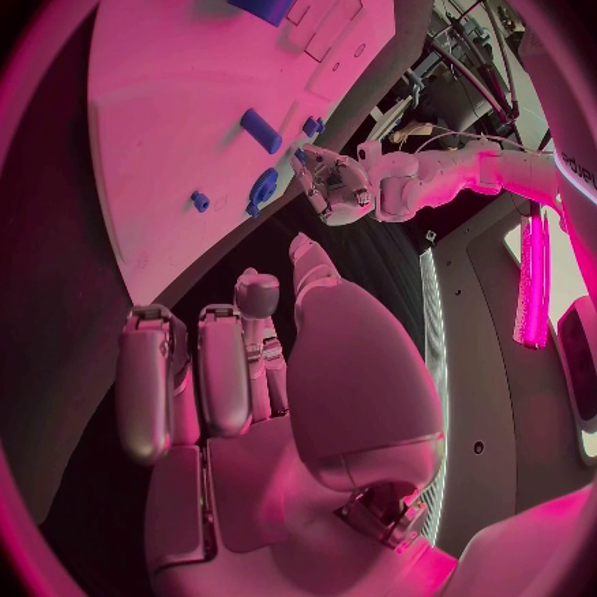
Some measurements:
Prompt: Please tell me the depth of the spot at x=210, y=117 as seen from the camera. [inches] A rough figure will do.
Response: I'd estimate 4 inches.

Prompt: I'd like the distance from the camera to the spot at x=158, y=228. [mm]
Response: It's 135 millimeters away.

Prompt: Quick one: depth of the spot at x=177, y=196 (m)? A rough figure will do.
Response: 0.13 meters or so.

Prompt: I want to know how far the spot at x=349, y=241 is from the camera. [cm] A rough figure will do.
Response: I'd say 137 centimeters.

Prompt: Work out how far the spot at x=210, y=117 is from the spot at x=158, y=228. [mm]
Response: That's roughly 89 millimeters.

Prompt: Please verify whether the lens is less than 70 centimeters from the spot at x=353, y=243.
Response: No.

